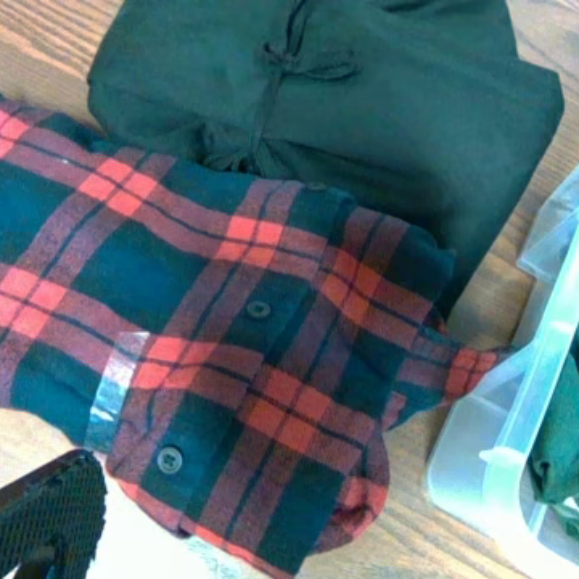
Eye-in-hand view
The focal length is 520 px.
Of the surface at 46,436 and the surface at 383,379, the surface at 46,436 is lower.
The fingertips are 216 mm off the work surface.
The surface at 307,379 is 81 mm above the work surface.
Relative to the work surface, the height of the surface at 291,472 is 82 mm.
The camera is 316 mm above the work surface.
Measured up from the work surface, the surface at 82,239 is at 59 mm.
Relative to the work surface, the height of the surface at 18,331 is 60 mm.
